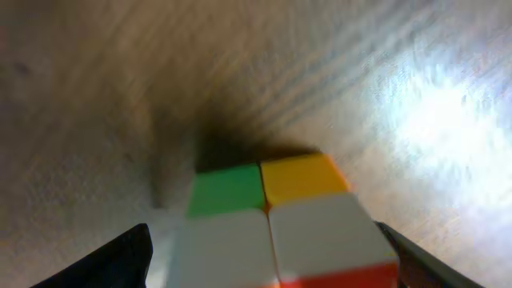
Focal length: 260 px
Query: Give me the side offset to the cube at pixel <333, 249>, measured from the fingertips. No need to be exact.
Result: 0.02 m to the right.
